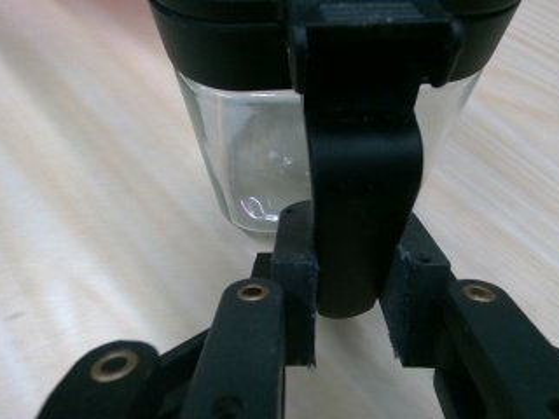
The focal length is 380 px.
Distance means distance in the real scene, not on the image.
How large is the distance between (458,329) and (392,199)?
0.025 m

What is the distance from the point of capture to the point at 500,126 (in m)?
0.160

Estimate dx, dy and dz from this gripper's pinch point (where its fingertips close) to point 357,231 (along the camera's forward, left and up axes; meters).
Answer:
(-0.040, 0.004, 0.002)

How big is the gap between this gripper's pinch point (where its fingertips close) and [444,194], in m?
0.059

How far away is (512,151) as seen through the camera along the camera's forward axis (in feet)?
0.504

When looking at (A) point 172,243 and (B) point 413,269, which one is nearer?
(B) point 413,269

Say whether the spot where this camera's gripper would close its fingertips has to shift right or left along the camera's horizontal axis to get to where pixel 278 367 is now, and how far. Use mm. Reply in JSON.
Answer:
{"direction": "left", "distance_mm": 19}

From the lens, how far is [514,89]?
0.561ft

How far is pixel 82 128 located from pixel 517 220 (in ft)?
0.589

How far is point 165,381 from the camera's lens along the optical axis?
64mm

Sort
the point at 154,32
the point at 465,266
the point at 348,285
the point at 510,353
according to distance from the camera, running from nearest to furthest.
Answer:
the point at 510,353, the point at 348,285, the point at 465,266, the point at 154,32

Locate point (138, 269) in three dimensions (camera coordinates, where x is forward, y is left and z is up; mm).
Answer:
(134, 48, -21)

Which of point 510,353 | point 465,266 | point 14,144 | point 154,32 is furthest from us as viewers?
point 154,32

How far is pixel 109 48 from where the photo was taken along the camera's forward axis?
190 millimetres

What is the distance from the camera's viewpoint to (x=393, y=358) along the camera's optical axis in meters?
0.116

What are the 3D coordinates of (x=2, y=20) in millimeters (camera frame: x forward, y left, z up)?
(201, 138, 95)

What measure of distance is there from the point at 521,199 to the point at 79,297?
0.165 metres

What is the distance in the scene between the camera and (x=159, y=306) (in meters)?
0.128

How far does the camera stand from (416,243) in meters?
0.078

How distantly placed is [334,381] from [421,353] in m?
0.046

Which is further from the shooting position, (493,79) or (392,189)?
(493,79)

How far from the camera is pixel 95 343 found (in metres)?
0.123

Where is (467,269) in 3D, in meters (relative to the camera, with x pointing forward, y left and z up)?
(0.129, -0.067, -0.021)

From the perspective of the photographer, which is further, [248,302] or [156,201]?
[156,201]

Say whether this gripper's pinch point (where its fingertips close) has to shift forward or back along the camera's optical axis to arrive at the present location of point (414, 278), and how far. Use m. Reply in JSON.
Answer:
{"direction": "back", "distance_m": 0.040}

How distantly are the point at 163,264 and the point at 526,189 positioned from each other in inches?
5.60

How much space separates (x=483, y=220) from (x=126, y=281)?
0.131 metres
